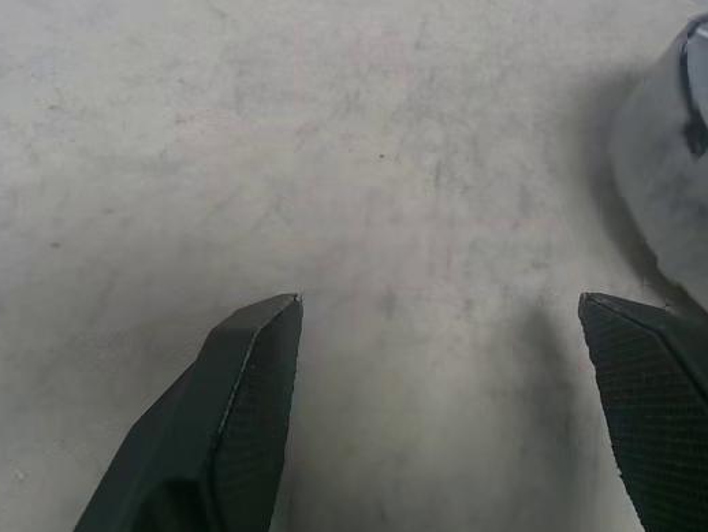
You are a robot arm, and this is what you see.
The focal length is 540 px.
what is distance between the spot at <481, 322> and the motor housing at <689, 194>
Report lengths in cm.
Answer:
4.8
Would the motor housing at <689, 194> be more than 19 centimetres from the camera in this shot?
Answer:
no
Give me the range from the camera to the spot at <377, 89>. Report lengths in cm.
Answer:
14.0
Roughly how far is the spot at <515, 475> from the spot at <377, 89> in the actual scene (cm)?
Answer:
9.8
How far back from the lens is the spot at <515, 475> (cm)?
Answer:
9.5
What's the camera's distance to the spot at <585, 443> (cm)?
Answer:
9.9
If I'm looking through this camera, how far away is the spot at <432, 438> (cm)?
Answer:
9.7
